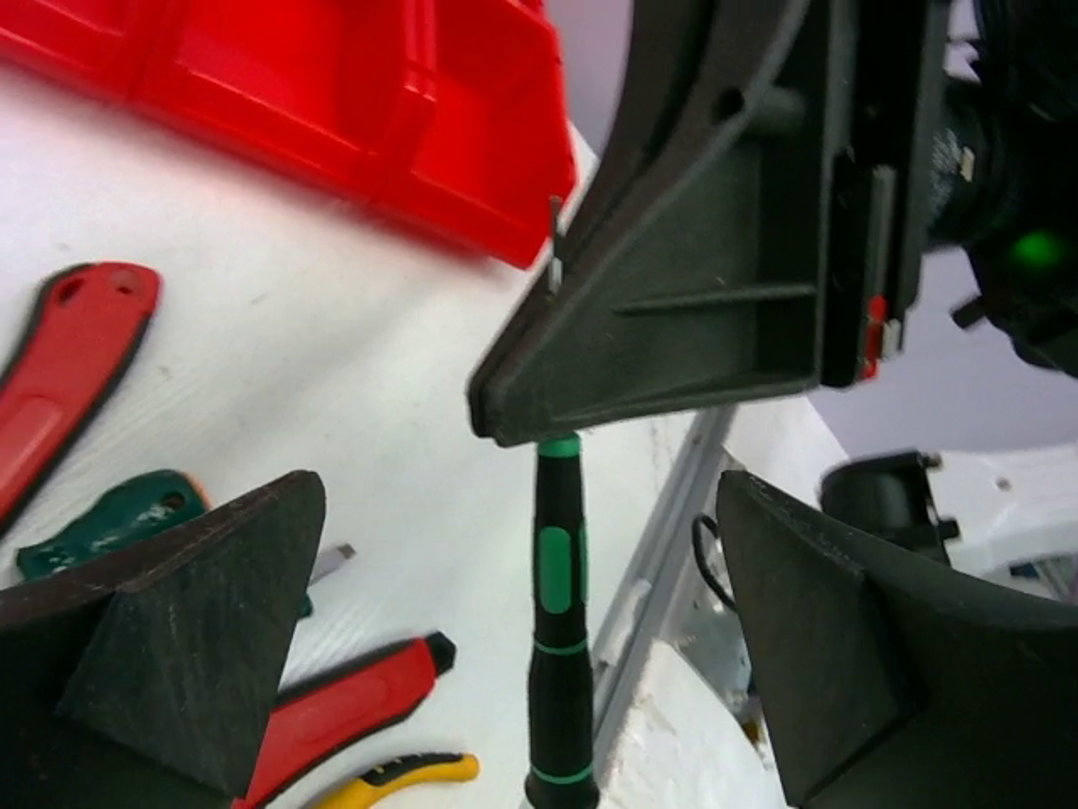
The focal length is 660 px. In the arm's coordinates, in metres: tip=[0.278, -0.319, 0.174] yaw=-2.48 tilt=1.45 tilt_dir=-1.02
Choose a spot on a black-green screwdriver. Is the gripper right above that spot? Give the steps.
Black-green screwdriver: pixel (560, 782)
Going straight down, the gripper lands at: (517, 486)
Gap right in the picture: about 0.027 m
Gap up in the picture: about -0.059 m
Picture right, in the arm's axes = (cos(yaw), sin(yaw)) = (cos(-2.48), sin(-2.48)) = (-0.789, -0.614)
Picture up, in the arm's axes = (-sin(yaw), cos(yaw)) = (0.614, -0.789)
Move = gap right * picture right + gap up * picture up = 0.027 * (-0.789, -0.614) + (-0.059) * (0.614, -0.789) = (-0.058, 0.030) m
Target = tip + move = (0.278, -0.319) + (-0.058, 0.030) = (0.220, -0.289) m
Length of the move = sqrt((-0.058)^2 + 0.030^2) = 0.065 m
Lined up (within 0.02 m)? 0.065 >= 0.02, so no
